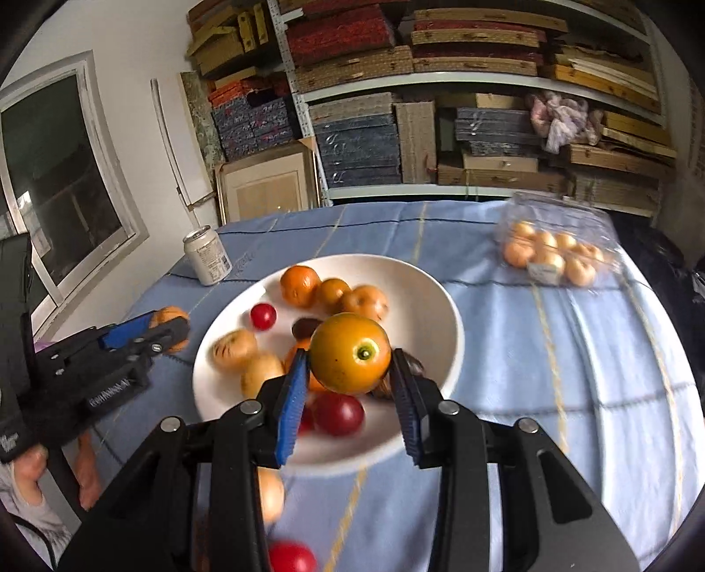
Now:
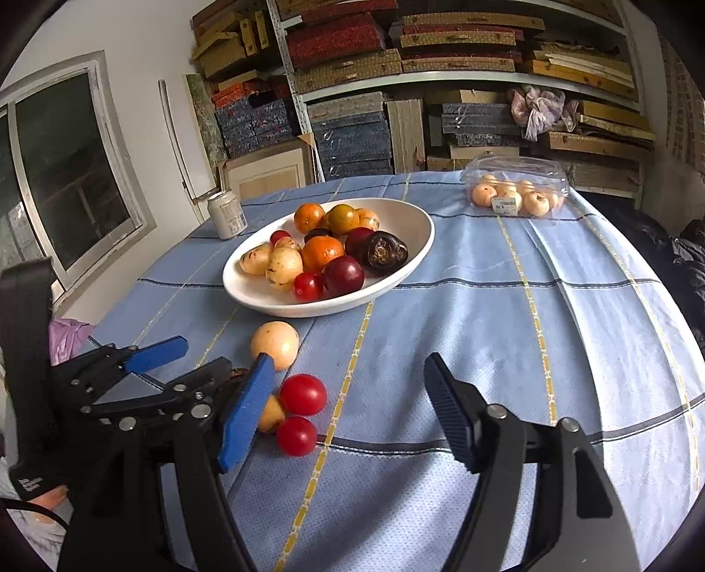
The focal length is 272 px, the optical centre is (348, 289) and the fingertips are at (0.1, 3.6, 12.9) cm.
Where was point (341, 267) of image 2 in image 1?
[333, 407]
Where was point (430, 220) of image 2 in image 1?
[455, 311]
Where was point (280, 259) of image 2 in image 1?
[254, 373]
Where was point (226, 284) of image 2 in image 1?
[196, 379]
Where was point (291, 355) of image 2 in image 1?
[277, 509]
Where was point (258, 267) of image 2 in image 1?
[233, 366]
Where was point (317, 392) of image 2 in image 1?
[304, 562]
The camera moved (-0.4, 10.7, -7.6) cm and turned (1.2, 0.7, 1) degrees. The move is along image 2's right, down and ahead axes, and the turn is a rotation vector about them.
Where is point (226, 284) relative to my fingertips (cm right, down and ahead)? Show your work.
Same point in image 1: (196, 379)
Lens distortion: too large to triangulate
Depth by eye ≈ 27.7 cm
Right of the camera ≈ -13.4 cm
Down from the camera ≈ -0.6 cm
Offset = (right, down, depth) - fingertips = (-13.4, -0.6, 27.7) - (0.1, 3.6, 12.9) = (-13.5, -4.2, 14.8) cm
Between the fingers? no
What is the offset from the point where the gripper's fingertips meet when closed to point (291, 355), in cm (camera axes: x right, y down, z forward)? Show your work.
Same point in image 1: (277, 509)
Lens distortion: too large to triangulate
Depth by eye ≈ 21.0 cm
Right of the camera ≈ -4.5 cm
Down from the camera ≈ 5.3 cm
Offset = (right, down, depth) - fingertips = (-4.5, 5.3, 21.0) - (0.1, 3.6, 12.9) = (-4.6, 1.7, 8.1) cm
Between the fingers? no
